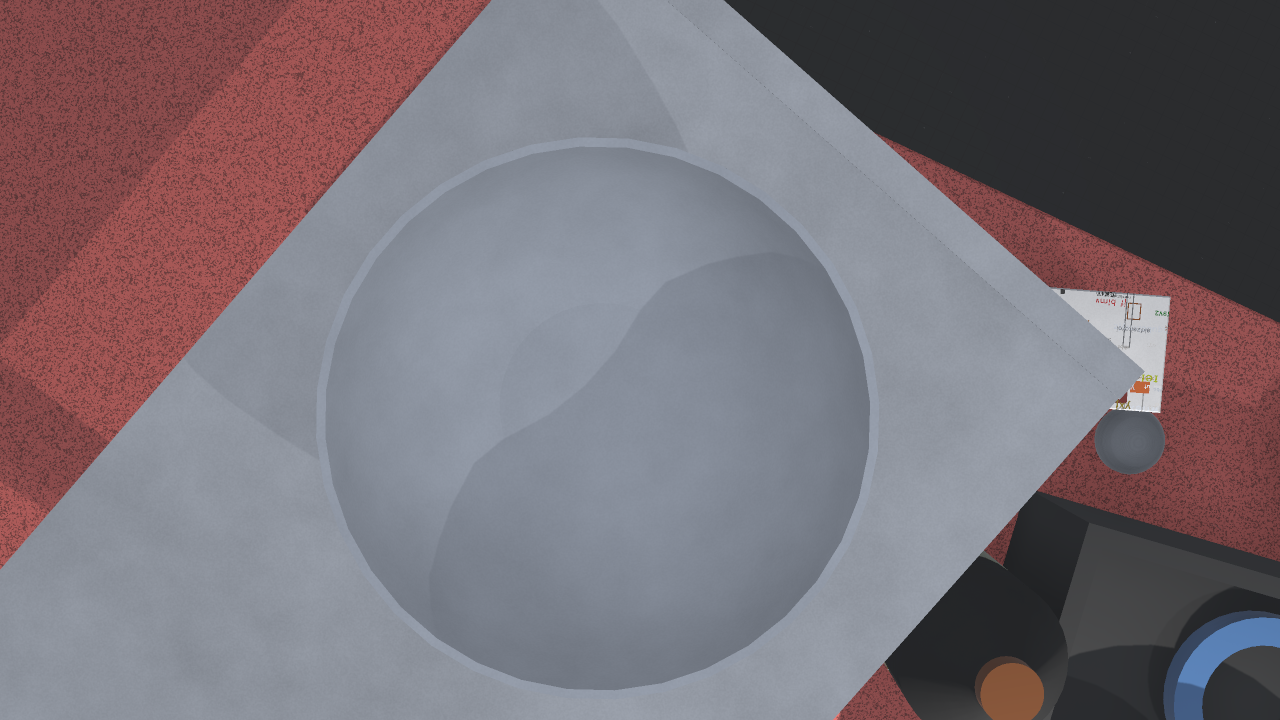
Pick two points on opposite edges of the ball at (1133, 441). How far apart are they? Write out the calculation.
True span ≈ 4.1 cm
Endpoints: (1095, 439), (1164, 444)
Span in pixels = √((1164 − 1095)² + (444 − 439)²) = 69 px
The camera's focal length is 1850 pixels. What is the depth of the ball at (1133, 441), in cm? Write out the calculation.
Distance = focal length × true span / span in pixels = 1850 × 4.1 / 69 = 109.9 cm
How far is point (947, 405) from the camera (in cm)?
67.6
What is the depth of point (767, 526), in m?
0.65
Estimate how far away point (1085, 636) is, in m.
1.18
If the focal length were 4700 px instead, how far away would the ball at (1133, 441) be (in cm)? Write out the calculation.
Distance = focal length × true span / span in pixels = 4700 × 4.1 / 69 = 279.3 cm
